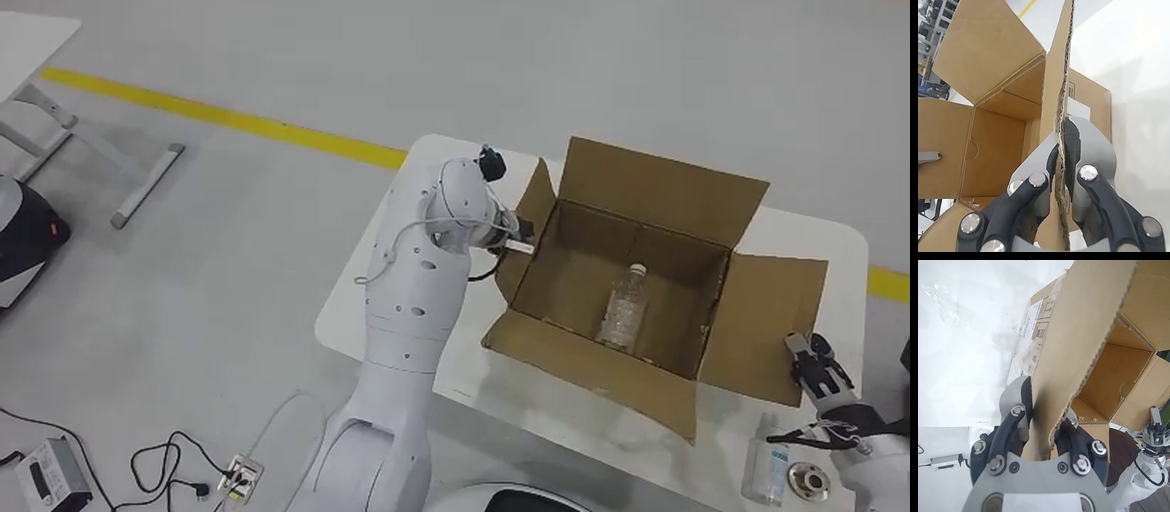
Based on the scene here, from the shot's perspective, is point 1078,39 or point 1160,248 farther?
point 1078,39

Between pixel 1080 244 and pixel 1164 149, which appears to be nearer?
pixel 1164 149

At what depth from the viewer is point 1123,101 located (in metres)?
0.310

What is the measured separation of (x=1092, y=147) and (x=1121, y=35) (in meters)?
0.332

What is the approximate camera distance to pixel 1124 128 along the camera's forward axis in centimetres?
29.6

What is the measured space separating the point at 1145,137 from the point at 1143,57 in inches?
5.55

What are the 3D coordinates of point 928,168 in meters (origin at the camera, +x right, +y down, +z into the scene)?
(-0.243, 0.090, 0.401)

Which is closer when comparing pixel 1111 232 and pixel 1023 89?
pixel 1111 232

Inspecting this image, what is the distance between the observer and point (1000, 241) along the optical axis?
0.063 meters

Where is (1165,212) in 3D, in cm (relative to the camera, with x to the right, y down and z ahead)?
(16.3, 11.8, 21.8)

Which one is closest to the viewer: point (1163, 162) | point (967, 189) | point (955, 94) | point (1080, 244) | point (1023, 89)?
point (1163, 162)

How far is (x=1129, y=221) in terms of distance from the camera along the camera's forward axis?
6.4cm

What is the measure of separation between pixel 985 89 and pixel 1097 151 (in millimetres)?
341

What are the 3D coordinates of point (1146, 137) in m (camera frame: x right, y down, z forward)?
(0.157, 0.017, 0.263)

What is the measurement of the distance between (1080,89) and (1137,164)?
0.148 m

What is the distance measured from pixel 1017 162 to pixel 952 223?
21.7 cm

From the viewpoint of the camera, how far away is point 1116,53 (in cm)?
34.2

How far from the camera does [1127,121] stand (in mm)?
295

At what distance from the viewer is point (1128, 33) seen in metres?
0.328

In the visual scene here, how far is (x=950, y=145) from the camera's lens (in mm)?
427

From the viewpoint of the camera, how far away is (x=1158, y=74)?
0.267m

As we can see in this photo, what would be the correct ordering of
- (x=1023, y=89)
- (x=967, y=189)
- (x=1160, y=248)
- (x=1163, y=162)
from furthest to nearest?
(x=967, y=189), (x=1023, y=89), (x=1163, y=162), (x=1160, y=248)

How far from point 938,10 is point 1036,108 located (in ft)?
17.105
